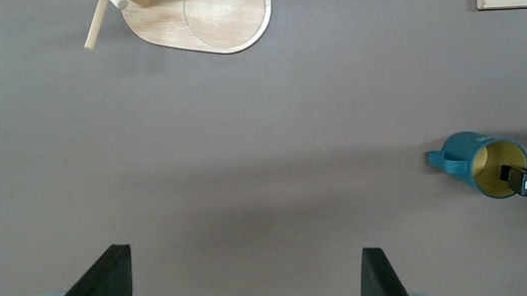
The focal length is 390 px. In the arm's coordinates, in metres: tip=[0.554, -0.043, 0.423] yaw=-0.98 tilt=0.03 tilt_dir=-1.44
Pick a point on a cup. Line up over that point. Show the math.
Cup: pixel (472, 157)
Going straight down, the gripper lands at: (258, 119)
Error right in the image ≈ 0.282 m
Error up in the image ≈ -0.047 m
Image right, in the arm's axes = (cos(yaw), sin(yaw)) = (cos(-0.98), sin(-0.98)) = (0.557, -0.830)
Image up, in the arm's axes = (-sin(yaw), cos(yaw)) = (0.830, 0.557)
Move = error right * image right + error up * image up = 0.282 * (0.557, -0.830) + (-0.047) * (0.830, 0.557) = (0.118, -0.260) m
New position = tip + move = (0.554, -0.043) + (0.118, -0.260) = (0.672, -0.303) m
Length of the move = sqrt(0.118^2 + (-0.260)^2) = 0.286 m
Lined up to begin with (within 0.02 m)? 0.286 >= 0.02, so no
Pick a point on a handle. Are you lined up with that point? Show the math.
Handle: pixel (452, 167)
Going straight down, the gripper lands at: (258, 119)
Error right in the image ≈ 0.262 m
Error up in the image ≈ -0.064 m
Image right, in the arm's axes = (cos(yaw), sin(yaw)) = (cos(-0.98), sin(-0.98)) = (0.557, -0.830)
Image up, in the arm's axes = (-sin(yaw), cos(yaw)) = (0.830, 0.557)
Move = error right * image right + error up * image up = 0.262 * (0.557, -0.830) + (-0.064) * (0.830, 0.557) = (0.093, -0.253) m
New position = tip + move = (0.554, -0.043) + (0.093, -0.253) = (0.647, -0.296) m
Length of the move = sqrt(0.093^2 + (-0.253)^2) = 0.270 m
Lined up (within 0.02 m)? 0.270 >= 0.02, so no
